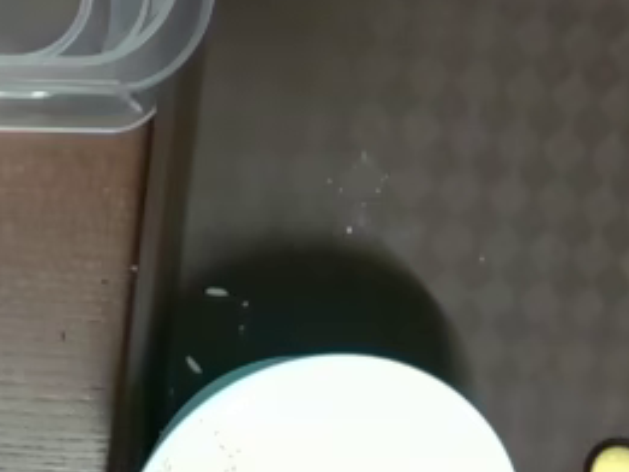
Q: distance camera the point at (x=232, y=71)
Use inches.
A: That's 9.7 in.
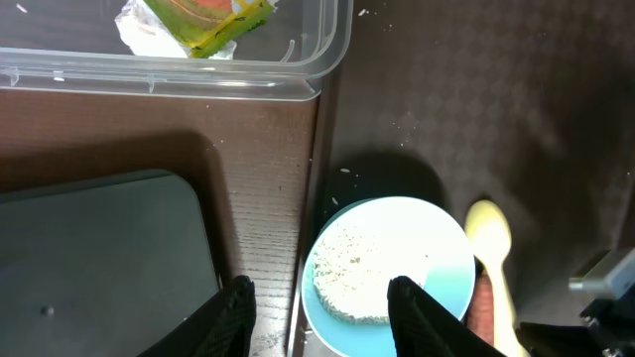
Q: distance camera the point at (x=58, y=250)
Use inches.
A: That's 8.9 in.
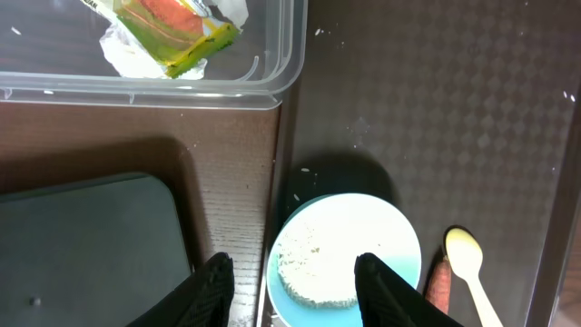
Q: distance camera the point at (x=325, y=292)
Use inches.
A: That's 10.0 in.
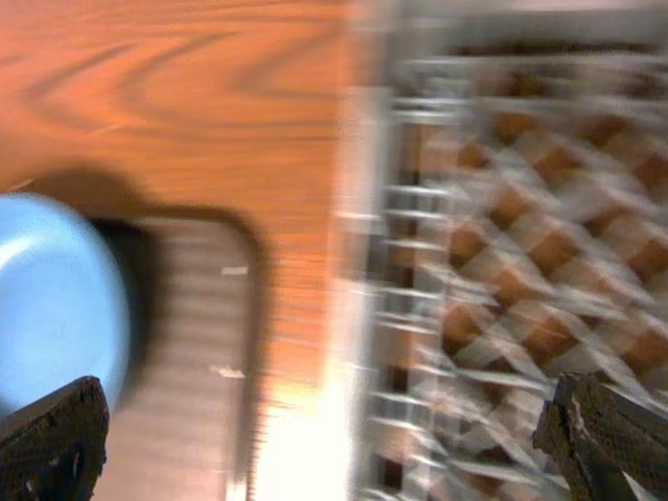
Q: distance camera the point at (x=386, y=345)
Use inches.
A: That's 11.7 in.
